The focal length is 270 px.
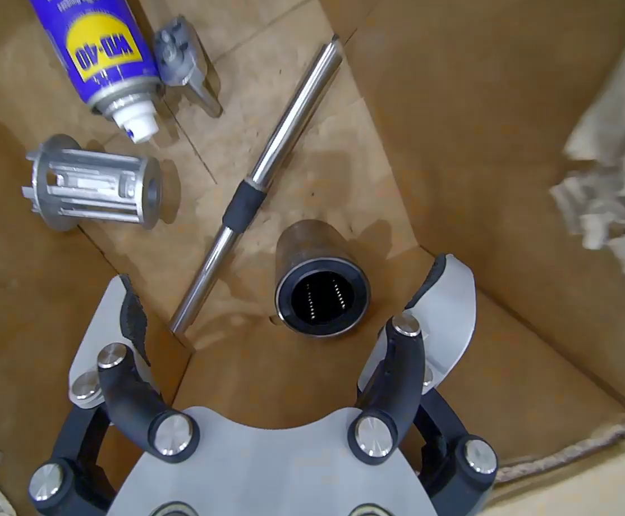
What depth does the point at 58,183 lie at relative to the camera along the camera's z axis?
147mm

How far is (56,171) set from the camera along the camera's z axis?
0.144m

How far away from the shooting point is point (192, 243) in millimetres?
221

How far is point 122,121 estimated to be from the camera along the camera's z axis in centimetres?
14.1

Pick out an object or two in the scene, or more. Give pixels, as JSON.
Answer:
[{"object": "box", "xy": [476, 105]}, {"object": "linear bearing", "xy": [320, 292]}]

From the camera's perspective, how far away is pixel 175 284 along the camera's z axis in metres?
0.232

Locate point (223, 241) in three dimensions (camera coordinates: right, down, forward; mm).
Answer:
(-70, -12, 204)

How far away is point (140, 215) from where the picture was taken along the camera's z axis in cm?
16.2

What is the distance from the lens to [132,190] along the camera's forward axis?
15.6 centimetres

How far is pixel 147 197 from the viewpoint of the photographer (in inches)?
6.52

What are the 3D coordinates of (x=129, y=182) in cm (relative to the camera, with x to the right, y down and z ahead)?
(-11.4, -4.6, 15.6)
